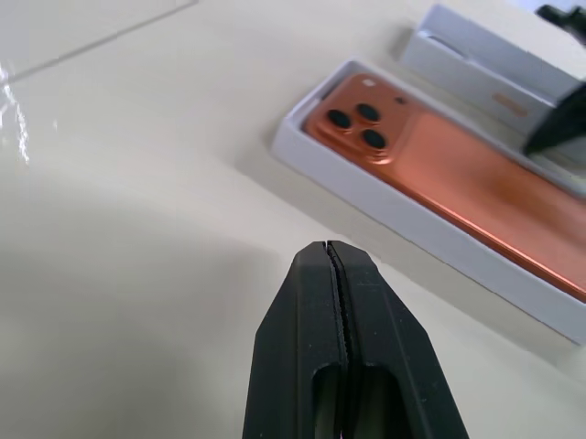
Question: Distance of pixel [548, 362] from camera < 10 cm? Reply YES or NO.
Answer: NO

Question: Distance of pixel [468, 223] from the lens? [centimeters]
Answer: 16.4 cm

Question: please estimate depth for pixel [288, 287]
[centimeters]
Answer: 7.4 cm

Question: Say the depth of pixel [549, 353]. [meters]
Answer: 0.161 m

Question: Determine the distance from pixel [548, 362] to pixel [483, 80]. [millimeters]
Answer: 213 mm

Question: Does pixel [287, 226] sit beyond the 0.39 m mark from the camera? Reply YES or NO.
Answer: NO

